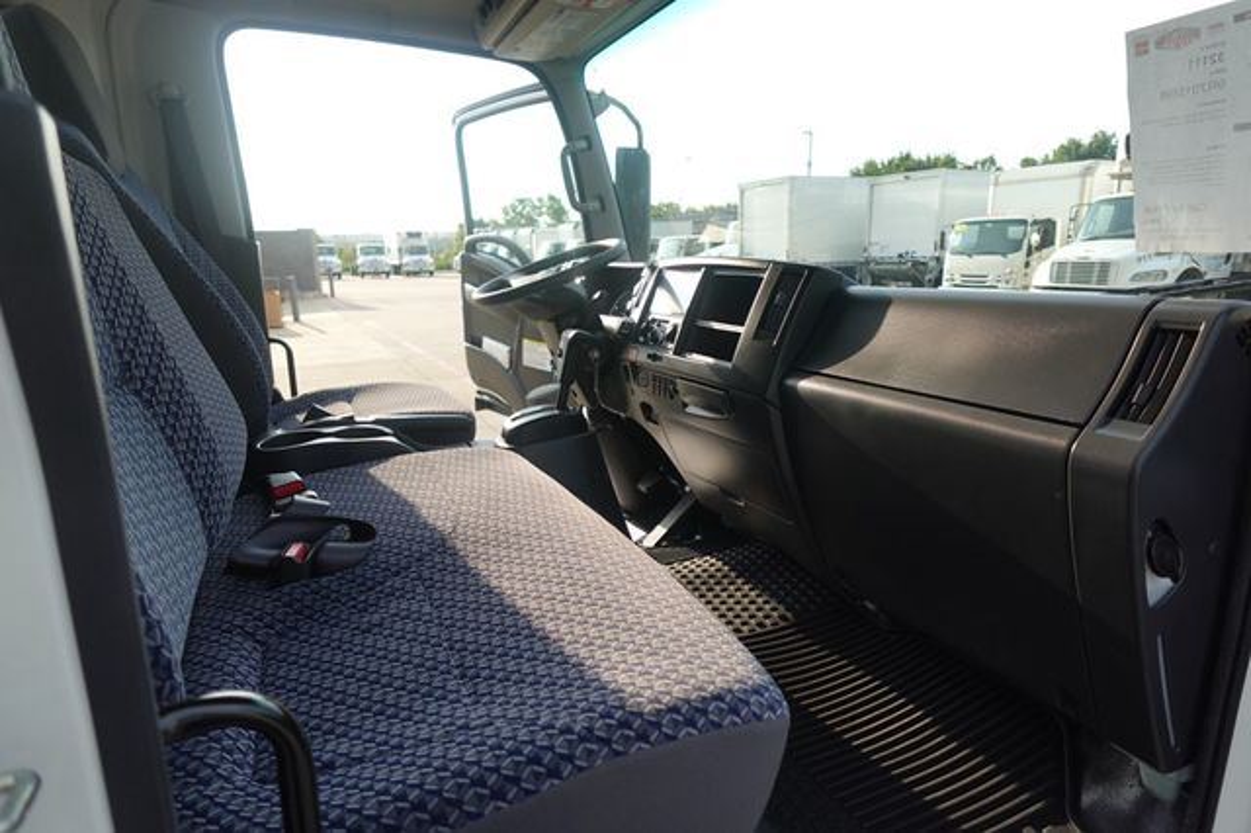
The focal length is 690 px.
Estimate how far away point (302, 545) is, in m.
0.947
